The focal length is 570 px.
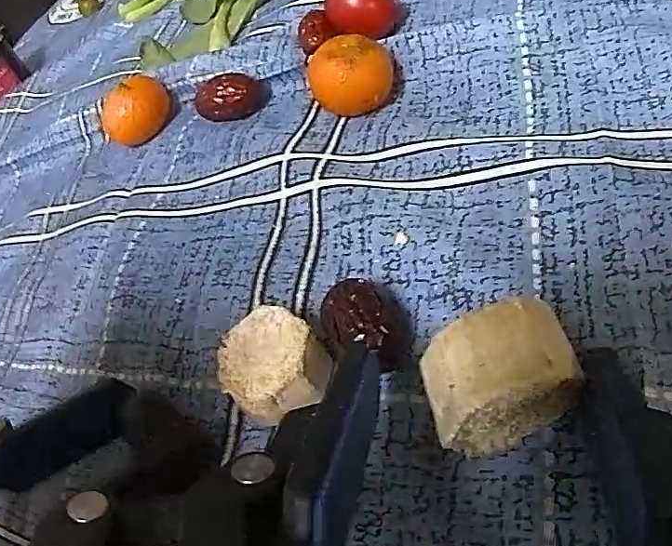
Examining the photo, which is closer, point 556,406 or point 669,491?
point 669,491

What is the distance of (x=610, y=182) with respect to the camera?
5.65 inches

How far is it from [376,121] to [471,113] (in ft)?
0.12

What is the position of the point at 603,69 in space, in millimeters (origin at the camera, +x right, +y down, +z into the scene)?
(88, -69, 168)

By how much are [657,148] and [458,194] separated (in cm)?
6.1

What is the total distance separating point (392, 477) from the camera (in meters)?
0.13

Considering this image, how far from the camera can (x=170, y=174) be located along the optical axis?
24.3 centimetres

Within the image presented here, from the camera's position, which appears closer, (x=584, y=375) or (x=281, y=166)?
(x=584, y=375)

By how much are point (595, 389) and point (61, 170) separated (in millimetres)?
300

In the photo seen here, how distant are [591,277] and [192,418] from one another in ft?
0.40

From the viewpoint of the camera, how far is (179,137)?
256 mm

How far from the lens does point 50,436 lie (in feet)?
0.49

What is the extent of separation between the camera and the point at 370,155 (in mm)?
192

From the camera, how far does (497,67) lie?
190 millimetres

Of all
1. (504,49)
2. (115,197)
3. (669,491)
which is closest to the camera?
(669,491)

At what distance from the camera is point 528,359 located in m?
0.10

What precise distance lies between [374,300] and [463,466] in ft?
0.16

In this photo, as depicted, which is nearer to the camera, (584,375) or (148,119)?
(584,375)

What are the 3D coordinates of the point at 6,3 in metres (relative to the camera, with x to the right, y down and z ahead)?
(-0.809, -0.574, 1.066)

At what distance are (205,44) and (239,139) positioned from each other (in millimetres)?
106

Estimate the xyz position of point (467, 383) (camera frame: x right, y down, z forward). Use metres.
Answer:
(0.025, 0.022, 0.107)

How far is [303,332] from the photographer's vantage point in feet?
0.48

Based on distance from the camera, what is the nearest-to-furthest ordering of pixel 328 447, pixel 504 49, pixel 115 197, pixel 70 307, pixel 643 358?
pixel 328 447
pixel 643 358
pixel 504 49
pixel 70 307
pixel 115 197
